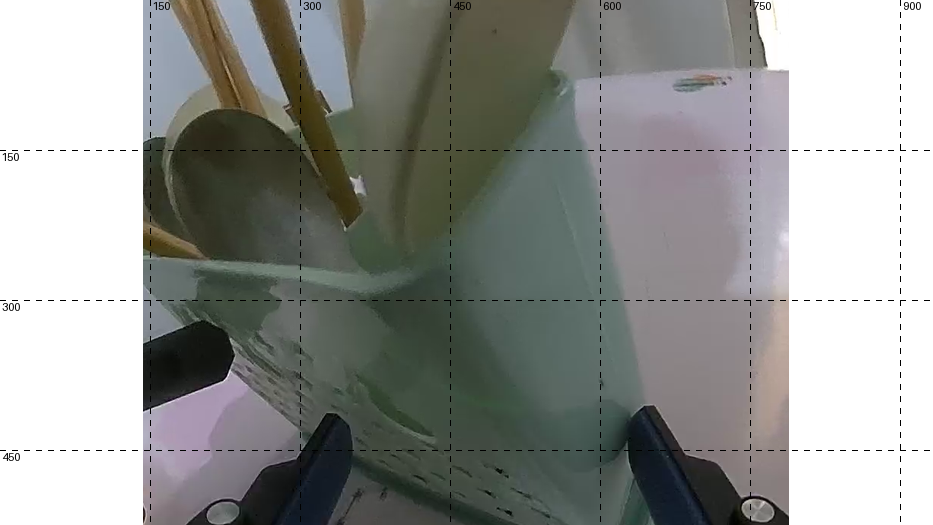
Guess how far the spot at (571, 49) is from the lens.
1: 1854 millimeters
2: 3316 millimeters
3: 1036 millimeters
3: 1036 millimeters
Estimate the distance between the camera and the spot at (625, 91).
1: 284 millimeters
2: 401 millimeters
2: 401 millimeters
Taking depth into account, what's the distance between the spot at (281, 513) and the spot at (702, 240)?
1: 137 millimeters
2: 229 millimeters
2: 229 millimeters
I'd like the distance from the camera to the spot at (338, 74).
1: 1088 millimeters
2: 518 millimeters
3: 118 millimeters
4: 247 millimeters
1: 1088 millimeters
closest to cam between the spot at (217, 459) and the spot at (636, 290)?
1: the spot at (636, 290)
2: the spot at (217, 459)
1: the spot at (636, 290)
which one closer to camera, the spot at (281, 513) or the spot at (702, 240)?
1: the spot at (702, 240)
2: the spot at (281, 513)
2: the spot at (281, 513)
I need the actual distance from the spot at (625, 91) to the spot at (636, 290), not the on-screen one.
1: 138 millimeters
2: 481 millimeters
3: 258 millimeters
3: 258 millimeters
